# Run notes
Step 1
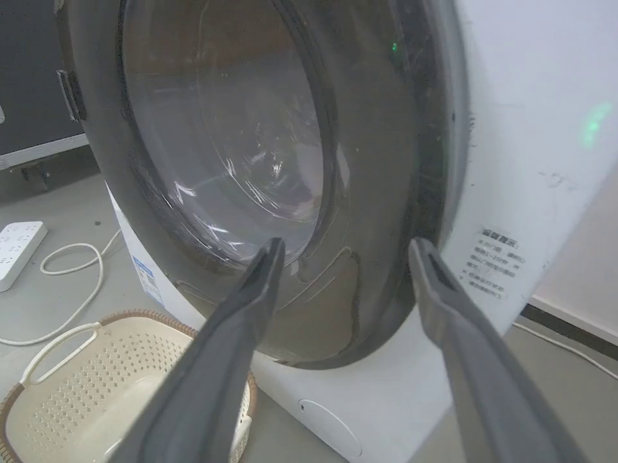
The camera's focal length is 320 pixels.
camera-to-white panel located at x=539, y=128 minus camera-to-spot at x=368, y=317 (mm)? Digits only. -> -66
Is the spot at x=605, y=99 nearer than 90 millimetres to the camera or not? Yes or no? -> No
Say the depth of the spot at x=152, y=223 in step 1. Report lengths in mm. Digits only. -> 438
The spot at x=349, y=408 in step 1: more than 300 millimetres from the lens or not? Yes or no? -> Yes
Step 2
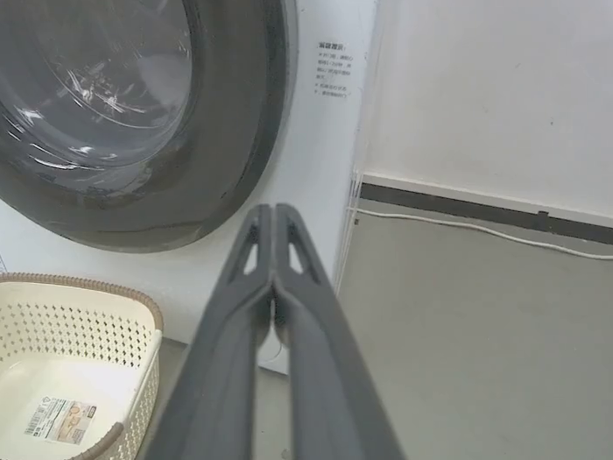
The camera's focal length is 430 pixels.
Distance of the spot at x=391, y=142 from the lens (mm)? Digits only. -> 954
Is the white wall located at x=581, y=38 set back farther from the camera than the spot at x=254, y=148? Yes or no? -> Yes
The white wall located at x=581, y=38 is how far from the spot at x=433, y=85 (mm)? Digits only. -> 256
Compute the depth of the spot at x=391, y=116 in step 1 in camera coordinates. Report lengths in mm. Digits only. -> 141
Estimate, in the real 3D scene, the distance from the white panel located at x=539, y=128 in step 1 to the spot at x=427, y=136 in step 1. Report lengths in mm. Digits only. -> 67
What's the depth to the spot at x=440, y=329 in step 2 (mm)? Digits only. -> 767
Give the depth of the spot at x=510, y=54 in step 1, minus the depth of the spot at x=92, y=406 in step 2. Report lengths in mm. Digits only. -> -440
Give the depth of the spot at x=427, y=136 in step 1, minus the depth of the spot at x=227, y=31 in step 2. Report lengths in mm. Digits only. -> -184
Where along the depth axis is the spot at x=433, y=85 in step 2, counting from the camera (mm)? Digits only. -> 862
